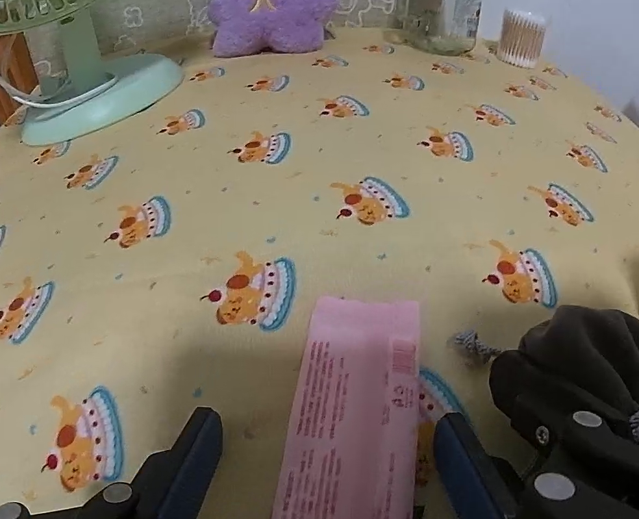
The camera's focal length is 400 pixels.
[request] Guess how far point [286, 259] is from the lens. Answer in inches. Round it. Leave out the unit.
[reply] 7
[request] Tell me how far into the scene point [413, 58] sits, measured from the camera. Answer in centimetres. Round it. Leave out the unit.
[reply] 38
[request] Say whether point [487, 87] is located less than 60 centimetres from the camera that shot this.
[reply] Yes
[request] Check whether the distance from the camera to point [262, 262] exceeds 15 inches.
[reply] No
